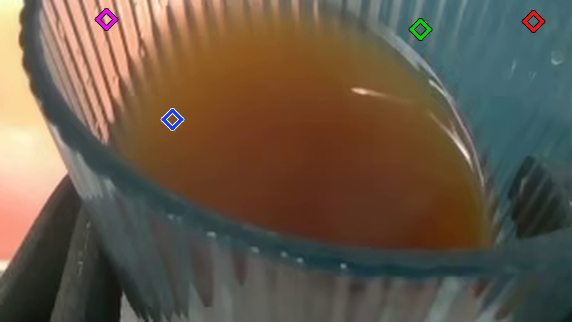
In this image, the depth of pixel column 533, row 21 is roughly twelve centimetres.
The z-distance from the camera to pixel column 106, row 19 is eleven centimetres.
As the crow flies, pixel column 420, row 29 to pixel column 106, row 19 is seven centimetres.
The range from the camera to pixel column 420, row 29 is fourteen centimetres.
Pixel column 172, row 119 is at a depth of twelve centimetres.
